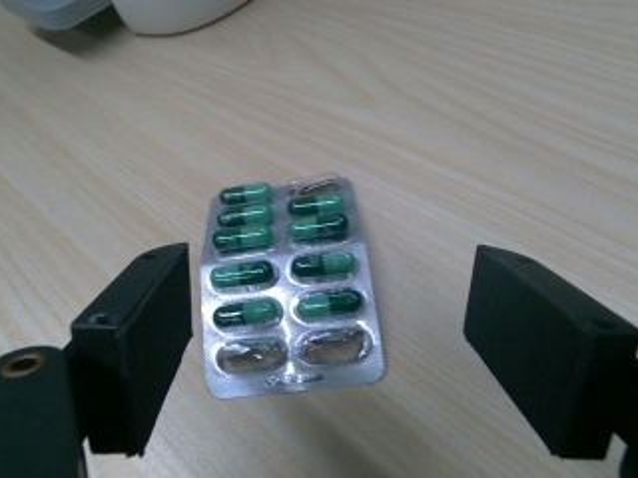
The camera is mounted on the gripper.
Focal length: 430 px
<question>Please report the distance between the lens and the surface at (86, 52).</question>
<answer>Approx. 23.5 centimeters</answer>
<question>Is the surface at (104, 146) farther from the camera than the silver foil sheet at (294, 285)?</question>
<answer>Yes</answer>
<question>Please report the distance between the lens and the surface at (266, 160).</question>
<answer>Approx. 18.5 centimeters</answer>
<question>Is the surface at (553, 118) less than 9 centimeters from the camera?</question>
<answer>No</answer>
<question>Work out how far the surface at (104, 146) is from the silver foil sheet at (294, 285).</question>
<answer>Approx. 12.3 centimeters</answer>
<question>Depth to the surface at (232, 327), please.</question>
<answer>Approx. 13.6 centimeters</answer>
